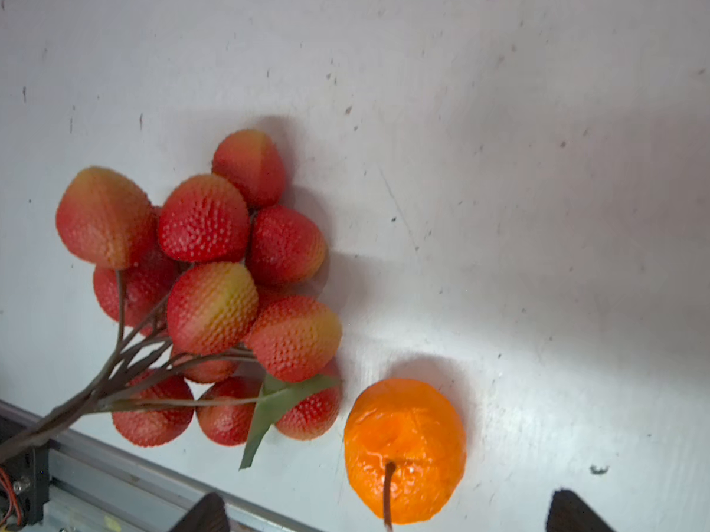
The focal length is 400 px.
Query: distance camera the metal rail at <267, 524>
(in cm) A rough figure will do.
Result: The depth is 24 cm.
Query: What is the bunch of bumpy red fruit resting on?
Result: It is resting on a pale, scuffed flat surface.
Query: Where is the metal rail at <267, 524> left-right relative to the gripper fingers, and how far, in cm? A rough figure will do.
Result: Just about 7 cm to the left.
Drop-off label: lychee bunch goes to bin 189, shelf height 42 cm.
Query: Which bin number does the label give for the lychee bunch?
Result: The label says the lychee bunch goes to bin 189.
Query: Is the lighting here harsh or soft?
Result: The lighting is fairly soft, with faint, blurry shadows beside the fruit.
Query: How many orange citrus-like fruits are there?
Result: Just one.
